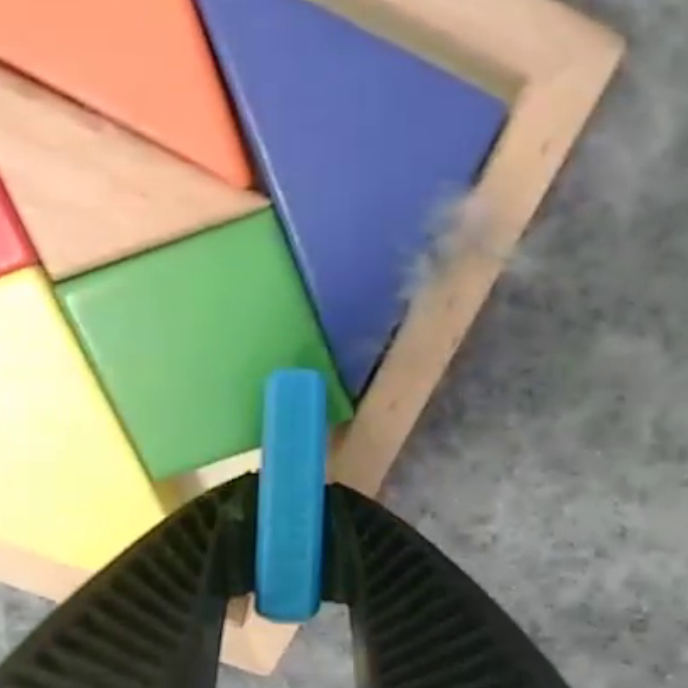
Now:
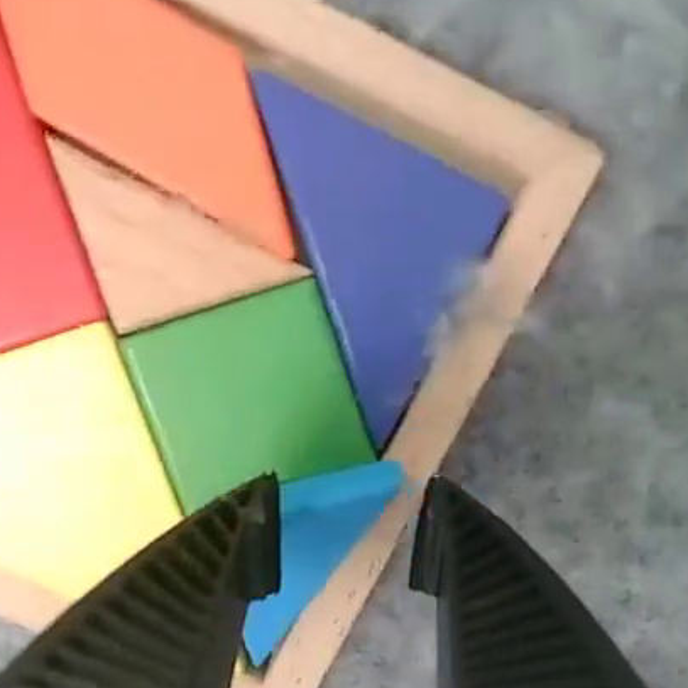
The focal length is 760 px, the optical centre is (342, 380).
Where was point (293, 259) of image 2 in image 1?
[247, 187]
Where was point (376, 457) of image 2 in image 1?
[351, 406]
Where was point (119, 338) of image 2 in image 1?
[54, 285]
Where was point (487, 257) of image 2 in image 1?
[476, 182]
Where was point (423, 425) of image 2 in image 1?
[404, 372]
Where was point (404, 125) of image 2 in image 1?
[376, 12]
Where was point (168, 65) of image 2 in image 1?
out of view
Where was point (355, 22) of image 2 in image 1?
out of view
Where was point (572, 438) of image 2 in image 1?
[570, 374]
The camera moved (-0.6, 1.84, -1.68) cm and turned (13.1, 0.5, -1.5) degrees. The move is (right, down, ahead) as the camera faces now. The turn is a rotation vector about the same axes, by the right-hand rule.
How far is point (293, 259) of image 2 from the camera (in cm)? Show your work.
Match in image 1: (247, 187)
Lens distortion: small
With the camera's turn undone = (247, 187) rotated by (-13.1, -0.5, 1.5) degrees = (246, 362)
Disparity in y = 362 - 259 = 103 px
Pixels from centre = 362 - 380 = -18 px
Depth = (focal length * move down - pixels from centre * move ahead) / disparity = (760 * 1.84 - (-18) * (-1.68)) / 103 = (1398.4 - 30.24) / 103 = 1368.16 / 103 = 13.3 cm
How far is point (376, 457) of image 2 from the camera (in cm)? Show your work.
Match in image 1: (351, 406)
Lens distortion: small
With the camera's turn undone = (351, 406) rotated by (-13.1, -0.5, 1.5) degrees = (341, 585)
Disparity in y = 585 - 457 = 128 px
Pixels from centre = 585 - 380 = 205 px
Depth = (focal length * move down - pixels from centre * move ahead) / disparity = (760 * 1.84 - 205 * (-1.68)) / 128 = (1398.4 - (-344.4)) / 128 = 1742.8 / 128 = 13.6 cm
